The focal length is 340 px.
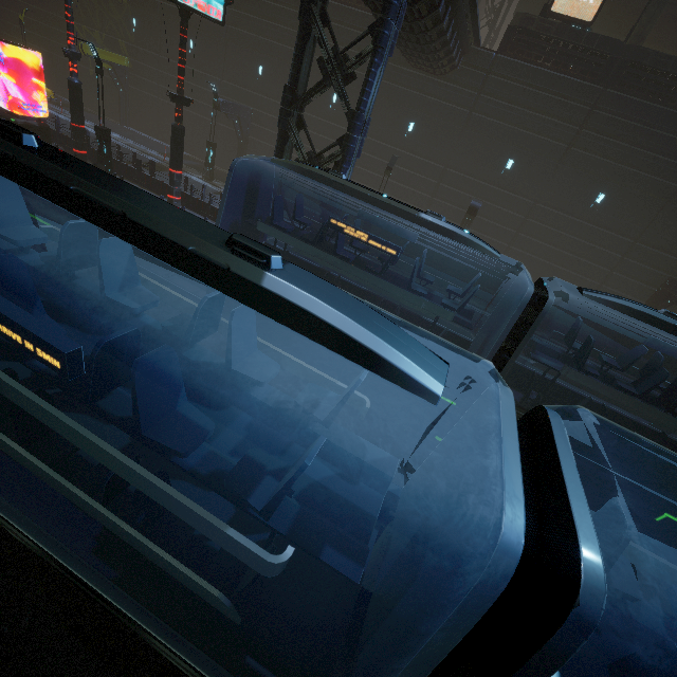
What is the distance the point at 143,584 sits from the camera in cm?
325

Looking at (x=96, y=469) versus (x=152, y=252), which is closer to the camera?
(x=152, y=252)

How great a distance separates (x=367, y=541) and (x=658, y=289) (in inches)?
1012

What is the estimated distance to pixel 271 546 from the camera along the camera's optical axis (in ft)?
12.1

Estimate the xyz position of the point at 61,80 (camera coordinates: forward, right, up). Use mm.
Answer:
(30875, -25231, 23494)

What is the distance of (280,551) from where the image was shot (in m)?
4.55

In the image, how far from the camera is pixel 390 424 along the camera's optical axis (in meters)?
11.0

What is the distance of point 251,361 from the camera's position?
414cm

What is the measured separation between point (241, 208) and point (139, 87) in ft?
93.0

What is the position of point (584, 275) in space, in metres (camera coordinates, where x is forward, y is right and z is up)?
(21.50, 15.62, 4.00)

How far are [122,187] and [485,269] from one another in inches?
953

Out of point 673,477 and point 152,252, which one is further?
point 673,477

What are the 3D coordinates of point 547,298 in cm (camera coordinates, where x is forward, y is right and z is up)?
(735, 454, 86)

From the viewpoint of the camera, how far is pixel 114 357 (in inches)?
118

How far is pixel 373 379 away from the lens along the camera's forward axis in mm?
9320

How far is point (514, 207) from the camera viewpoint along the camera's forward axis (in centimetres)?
2141

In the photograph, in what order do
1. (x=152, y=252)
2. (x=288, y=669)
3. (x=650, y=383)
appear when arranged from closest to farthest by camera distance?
(x=152, y=252), (x=288, y=669), (x=650, y=383)

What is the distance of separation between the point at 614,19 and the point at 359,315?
36256 mm

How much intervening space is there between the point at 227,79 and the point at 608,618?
3315 cm

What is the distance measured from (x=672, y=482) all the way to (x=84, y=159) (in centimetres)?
2670

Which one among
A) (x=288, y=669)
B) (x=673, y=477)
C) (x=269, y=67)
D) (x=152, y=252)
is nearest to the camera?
(x=152, y=252)

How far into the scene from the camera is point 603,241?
20.4 metres

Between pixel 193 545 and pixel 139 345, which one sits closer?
pixel 139 345
